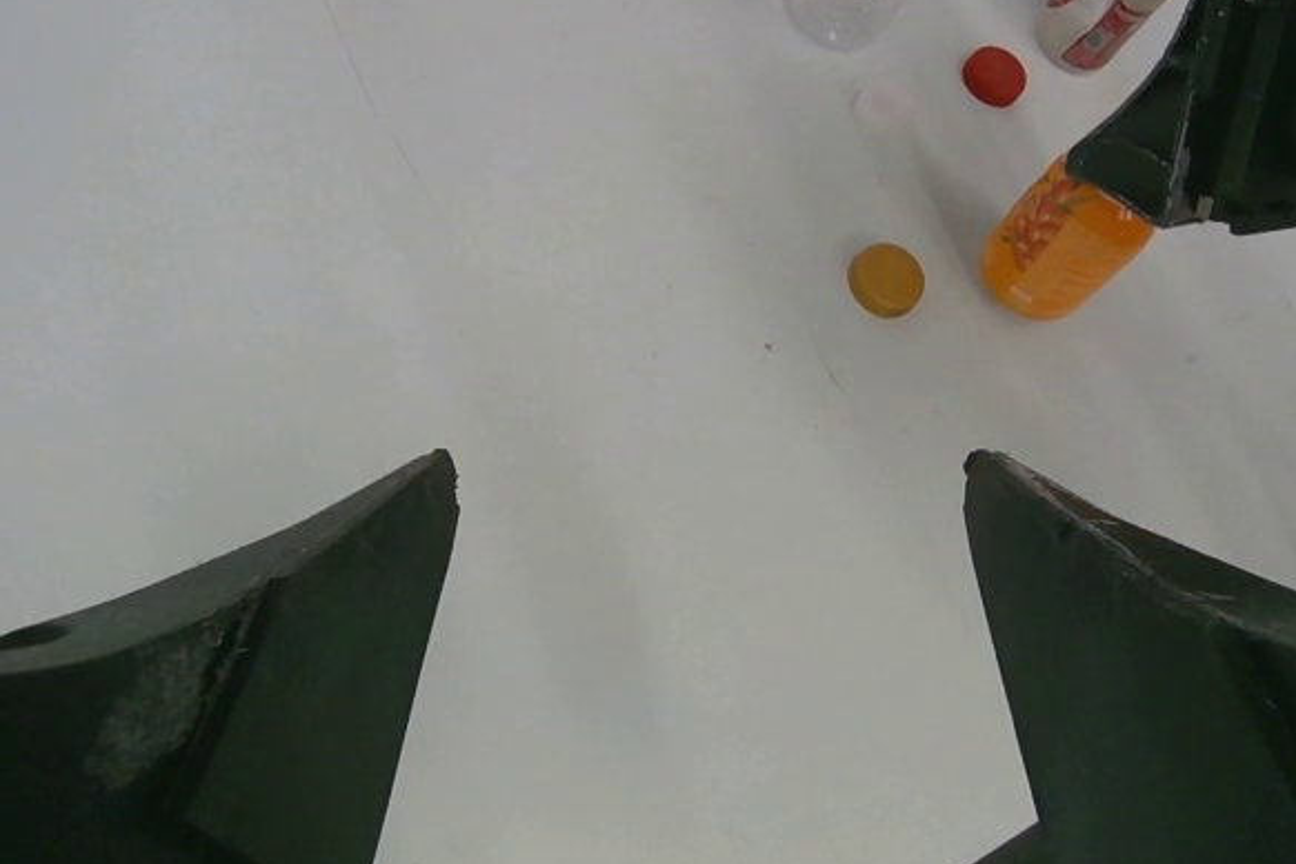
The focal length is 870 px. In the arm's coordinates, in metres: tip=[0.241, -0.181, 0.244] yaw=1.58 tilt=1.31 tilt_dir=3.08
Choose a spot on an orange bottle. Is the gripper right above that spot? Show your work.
Orange bottle: pixel (1063, 238)
Spot straight below the gripper: (556, 636)
Error right in the picture: about 0.226 m
Error up in the picture: about 0.186 m
Picture right, in the arm's axes = (cos(yaw), sin(yaw)) = (cos(1.58), sin(1.58)) = (-0.009, 1.000)
Picture up, in the arm's axes = (-sin(yaw), cos(yaw)) = (-1.000, -0.009)
Move = error right * picture right + error up * picture up = 0.226 * (-0.009, 1.000) + 0.186 * (-1.000, -0.009) = (-0.188, 0.224) m
New position = tip + move = (0.241, -0.181) + (-0.188, 0.224) = (0.053, 0.043) m
Distance to move = sqrt((-0.188)^2 + 0.224^2) = 0.292 m
Lined up (within 0.02 m)? 0.292 >= 0.02, so no
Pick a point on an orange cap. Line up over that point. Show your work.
Orange cap: pixel (885, 276)
Spot straight below the gripper: (556, 636)
Error right in the picture: about 0.159 m
Error up in the picture: about 0.187 m
Picture right, in the arm's axes = (cos(yaw), sin(yaw)) = (cos(1.58), sin(1.58)) = (-0.009, 1.000)
Picture up, in the arm's axes = (-sin(yaw), cos(yaw)) = (-1.000, -0.009)
Move = error right * picture right + error up * picture up = 0.159 * (-0.009, 1.000) + 0.187 * (-1.000, -0.009) = (-0.188, 0.157) m
New position = tip + move = (0.241, -0.181) + (-0.188, 0.157) = (0.053, -0.024) m
Distance to move = sqrt((-0.188)^2 + 0.157^2) = 0.245 m
Lined up already (within 0.02 m)? 0.245 >= 0.02, so no
